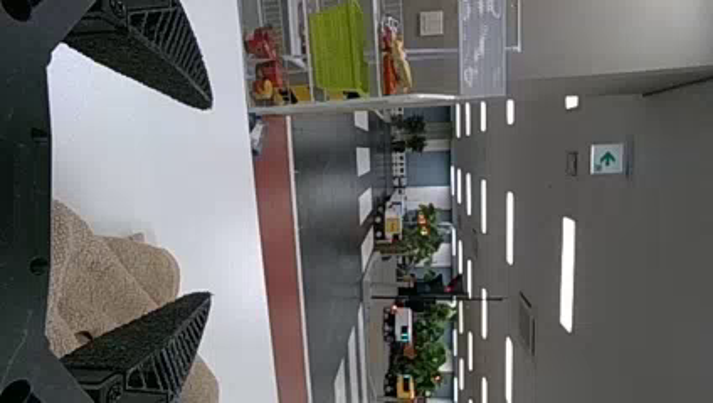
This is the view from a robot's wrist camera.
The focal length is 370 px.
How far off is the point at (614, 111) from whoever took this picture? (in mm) about 3007 mm
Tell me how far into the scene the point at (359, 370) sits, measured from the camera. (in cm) about 588 cm
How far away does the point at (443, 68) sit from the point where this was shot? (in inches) about 80 in
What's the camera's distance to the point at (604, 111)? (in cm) about 316 cm
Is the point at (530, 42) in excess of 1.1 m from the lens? yep
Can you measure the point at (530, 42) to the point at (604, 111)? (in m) about 1.76 m
